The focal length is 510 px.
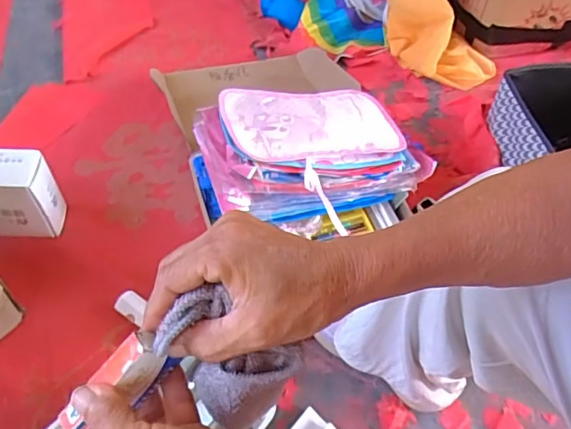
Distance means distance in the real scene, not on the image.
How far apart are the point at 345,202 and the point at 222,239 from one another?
1.882 feet

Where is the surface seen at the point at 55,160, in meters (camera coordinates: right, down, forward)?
(-0.437, -0.106, 0.988)

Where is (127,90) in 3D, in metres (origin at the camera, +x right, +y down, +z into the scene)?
(-0.342, -0.271, 1.113)

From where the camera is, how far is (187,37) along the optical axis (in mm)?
1232

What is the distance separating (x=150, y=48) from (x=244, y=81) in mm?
241

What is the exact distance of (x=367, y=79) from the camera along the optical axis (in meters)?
1.17

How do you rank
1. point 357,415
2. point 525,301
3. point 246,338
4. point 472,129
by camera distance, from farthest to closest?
point 472,129, point 357,415, point 525,301, point 246,338

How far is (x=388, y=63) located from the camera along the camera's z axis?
3.972 feet

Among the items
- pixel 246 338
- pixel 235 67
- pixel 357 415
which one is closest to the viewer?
pixel 246 338

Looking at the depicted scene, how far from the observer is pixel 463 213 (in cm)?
31.2

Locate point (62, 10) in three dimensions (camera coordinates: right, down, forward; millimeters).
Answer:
(-530, -490, 1223)

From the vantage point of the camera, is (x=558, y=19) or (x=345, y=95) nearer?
(x=345, y=95)

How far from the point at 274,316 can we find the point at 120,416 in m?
0.09

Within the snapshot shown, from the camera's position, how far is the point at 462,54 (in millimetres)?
1202

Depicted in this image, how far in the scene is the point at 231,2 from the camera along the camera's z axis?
1.31 m

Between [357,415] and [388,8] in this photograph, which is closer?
[357,415]

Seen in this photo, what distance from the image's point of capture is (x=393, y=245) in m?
0.29

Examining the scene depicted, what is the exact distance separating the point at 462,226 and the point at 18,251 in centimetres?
78.0

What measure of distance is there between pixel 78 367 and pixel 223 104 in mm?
450

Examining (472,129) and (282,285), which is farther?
(472,129)

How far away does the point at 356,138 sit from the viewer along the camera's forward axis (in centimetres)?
81.2

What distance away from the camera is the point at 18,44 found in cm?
113.8

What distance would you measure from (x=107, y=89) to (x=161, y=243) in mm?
428
